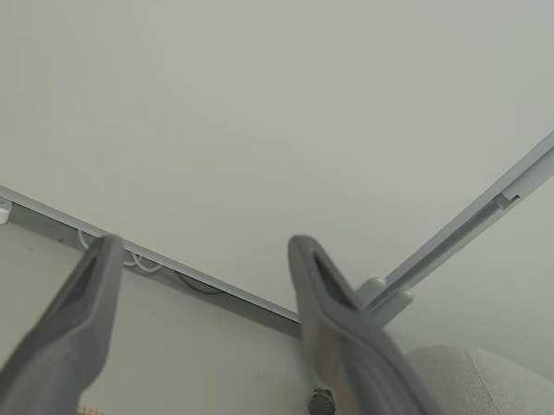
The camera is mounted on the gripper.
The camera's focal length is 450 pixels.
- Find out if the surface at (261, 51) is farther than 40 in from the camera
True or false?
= false
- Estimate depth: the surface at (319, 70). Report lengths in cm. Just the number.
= 63.1
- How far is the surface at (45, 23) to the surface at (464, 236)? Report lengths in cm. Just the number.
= 76.6
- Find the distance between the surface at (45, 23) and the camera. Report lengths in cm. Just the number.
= 53.5
